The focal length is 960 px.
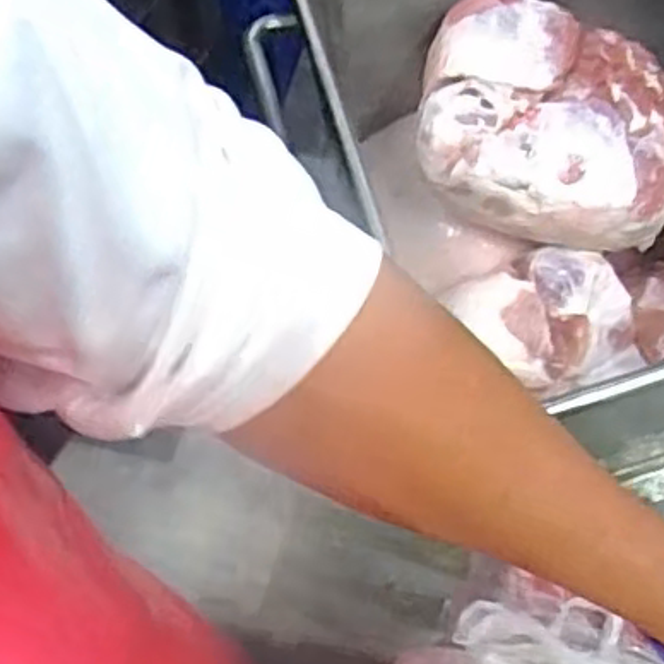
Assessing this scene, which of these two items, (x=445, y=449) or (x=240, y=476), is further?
(x=240, y=476)

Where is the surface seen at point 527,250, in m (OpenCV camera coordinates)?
(0.243, -0.101, 1.165)

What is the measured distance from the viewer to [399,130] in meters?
1.266

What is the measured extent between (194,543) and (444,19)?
0.763m

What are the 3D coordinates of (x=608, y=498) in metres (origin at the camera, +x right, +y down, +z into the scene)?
(0.112, 0.068, 0.379)

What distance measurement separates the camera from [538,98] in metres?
1.044

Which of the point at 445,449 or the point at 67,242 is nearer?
the point at 67,242

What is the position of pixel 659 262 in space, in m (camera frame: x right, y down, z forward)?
(0.418, -0.089, 1.184)

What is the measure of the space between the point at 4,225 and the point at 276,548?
4.003 feet

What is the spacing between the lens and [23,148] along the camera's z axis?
0.222 m

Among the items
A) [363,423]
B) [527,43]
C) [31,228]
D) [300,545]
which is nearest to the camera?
[31,228]

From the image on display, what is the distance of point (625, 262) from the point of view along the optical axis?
1.193m

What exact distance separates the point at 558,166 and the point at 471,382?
2.441 feet

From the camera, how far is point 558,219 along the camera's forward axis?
105.5cm

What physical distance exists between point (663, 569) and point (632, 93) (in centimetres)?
82.4

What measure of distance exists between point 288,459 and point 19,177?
17.2 centimetres

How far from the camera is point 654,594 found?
0.381m

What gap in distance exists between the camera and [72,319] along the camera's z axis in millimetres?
259

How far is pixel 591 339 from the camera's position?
43.43 inches

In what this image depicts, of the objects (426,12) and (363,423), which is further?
(426,12)

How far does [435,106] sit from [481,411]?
2.506 feet

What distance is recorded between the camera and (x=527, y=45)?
108.2 cm

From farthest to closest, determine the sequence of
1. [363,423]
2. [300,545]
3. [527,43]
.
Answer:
[300,545]
[527,43]
[363,423]
